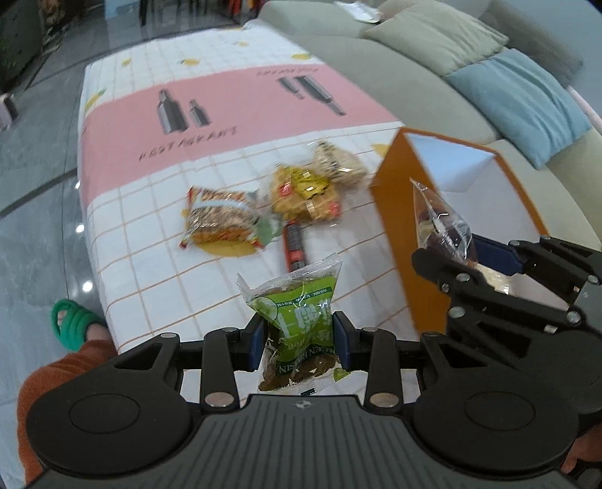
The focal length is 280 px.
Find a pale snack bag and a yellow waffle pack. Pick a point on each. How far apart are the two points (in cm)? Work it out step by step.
Pale snack bag: pixel (339, 165), depth ≈ 35.4 cm
Yellow waffle pack: pixel (302, 196), depth ≈ 33.1 cm
Gap in the image plane ≈ 6.6 cm
Depth gap = 35.4 - 33.1 = 2.3 cm
Distance = √(gap in the image plane² + depth gap²) = √(6.6² + 2.3²) = 7.0 cm
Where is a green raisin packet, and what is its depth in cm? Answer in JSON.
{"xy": [297, 323], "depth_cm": 12.9}
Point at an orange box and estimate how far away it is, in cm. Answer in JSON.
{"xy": [398, 233], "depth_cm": 33.3}
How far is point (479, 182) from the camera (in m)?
0.409
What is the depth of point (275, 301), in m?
0.133
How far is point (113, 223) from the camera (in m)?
0.299
